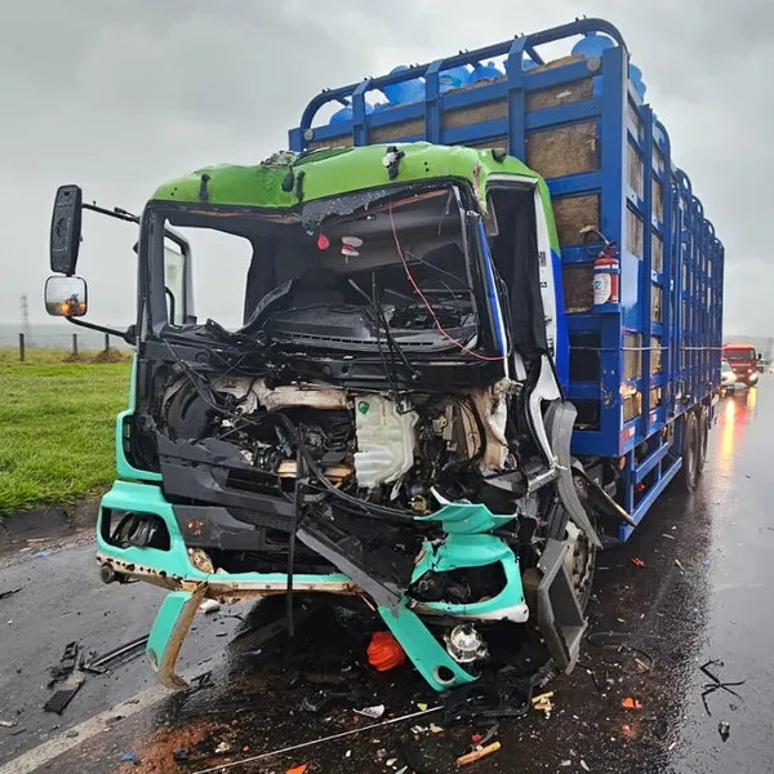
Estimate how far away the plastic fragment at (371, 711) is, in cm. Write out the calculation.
Edge pixels: (354, 712), (385, 708)
Actual span ~ 14.5 cm
Span in pixels = sqrt((385 - 354)**2 + (712 - 708)**2) = 31 px
Focal length ~ 650 px
Distance = focal length * actual span / span in pixels = 650 * 14.5 / 31 = 304.0 cm
